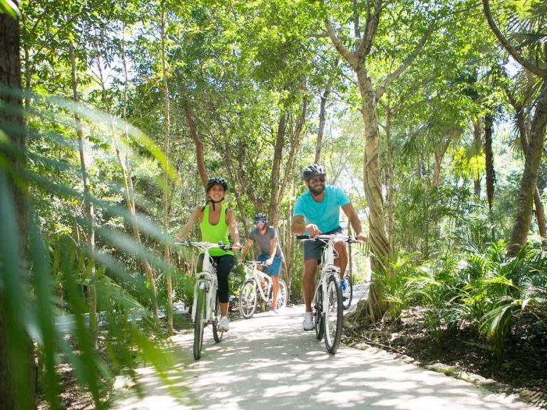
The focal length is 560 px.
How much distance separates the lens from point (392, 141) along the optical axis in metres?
25.6

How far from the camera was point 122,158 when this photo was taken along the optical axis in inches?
34.9

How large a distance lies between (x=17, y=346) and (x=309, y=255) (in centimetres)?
628

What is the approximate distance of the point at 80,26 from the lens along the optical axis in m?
9.35

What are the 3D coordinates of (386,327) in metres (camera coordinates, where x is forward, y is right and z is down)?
(6.90, 1.40, 1.52)

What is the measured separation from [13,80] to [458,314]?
189 inches

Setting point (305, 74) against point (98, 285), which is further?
point (305, 74)

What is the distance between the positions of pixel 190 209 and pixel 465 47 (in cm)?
1988

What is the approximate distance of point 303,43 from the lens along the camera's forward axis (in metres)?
10.7

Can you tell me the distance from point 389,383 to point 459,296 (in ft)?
5.80

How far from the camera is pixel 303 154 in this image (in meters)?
24.8

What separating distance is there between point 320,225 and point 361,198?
28618 millimetres

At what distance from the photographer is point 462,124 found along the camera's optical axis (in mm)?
12918

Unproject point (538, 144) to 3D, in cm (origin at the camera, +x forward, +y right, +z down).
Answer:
(699, 335, -77)

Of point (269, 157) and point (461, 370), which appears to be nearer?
point (461, 370)

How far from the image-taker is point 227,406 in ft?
13.3

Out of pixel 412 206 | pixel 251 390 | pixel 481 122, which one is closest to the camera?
pixel 251 390

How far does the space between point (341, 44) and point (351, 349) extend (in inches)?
187

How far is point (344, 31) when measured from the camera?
32.5 feet

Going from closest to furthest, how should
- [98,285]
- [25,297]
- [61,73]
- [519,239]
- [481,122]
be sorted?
[25,297], [98,285], [519,239], [61,73], [481,122]

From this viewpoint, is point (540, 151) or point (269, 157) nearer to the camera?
point (540, 151)

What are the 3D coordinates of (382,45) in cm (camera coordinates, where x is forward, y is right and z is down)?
(1094, 214, -314)

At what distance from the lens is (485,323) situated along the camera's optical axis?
460 centimetres
